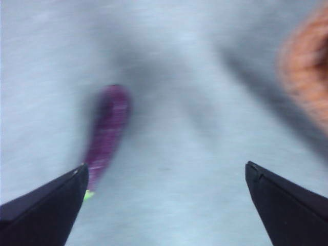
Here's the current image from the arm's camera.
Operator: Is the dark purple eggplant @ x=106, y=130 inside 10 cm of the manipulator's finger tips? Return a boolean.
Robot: False
